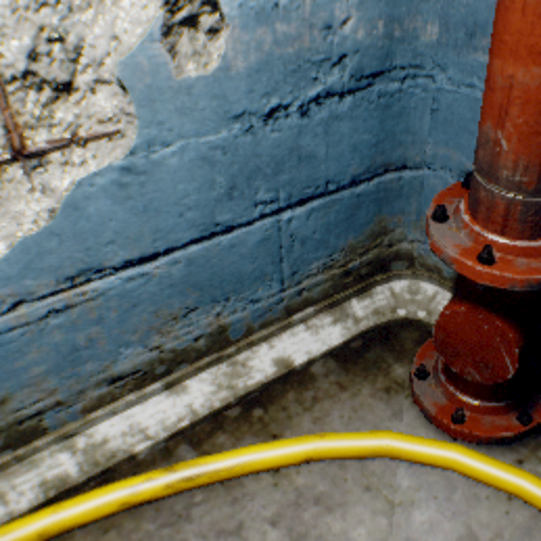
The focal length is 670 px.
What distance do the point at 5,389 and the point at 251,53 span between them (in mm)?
1062

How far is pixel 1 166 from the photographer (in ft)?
5.20

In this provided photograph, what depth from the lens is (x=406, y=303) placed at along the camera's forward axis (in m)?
2.51

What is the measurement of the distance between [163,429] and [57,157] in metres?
0.93

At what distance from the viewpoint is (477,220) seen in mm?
1706

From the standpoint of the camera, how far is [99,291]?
1.89 meters

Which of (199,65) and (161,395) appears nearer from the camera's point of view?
(199,65)

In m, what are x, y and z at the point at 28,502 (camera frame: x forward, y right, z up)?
(2.03, -0.63, -0.63)

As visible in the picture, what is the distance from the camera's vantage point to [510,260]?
1630 millimetres

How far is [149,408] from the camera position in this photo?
7.09 ft

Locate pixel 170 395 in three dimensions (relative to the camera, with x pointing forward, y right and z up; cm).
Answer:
(219, -28, -39)

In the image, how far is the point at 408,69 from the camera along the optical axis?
203 centimetres

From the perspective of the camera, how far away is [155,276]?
196 centimetres

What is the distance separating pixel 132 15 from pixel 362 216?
1.02m

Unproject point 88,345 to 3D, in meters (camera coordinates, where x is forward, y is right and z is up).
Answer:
(1.96, -0.46, -0.20)

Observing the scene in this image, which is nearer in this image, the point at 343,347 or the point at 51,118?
the point at 51,118

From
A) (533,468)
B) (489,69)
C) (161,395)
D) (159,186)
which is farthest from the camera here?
(161,395)

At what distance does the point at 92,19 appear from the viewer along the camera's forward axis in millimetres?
1515

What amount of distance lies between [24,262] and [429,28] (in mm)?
1271

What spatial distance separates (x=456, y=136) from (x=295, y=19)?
68 centimetres

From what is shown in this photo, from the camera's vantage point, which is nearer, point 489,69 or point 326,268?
point 489,69

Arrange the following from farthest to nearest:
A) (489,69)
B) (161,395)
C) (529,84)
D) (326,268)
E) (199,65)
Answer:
1. (326,268)
2. (161,395)
3. (199,65)
4. (489,69)
5. (529,84)

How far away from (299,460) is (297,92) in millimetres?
1081
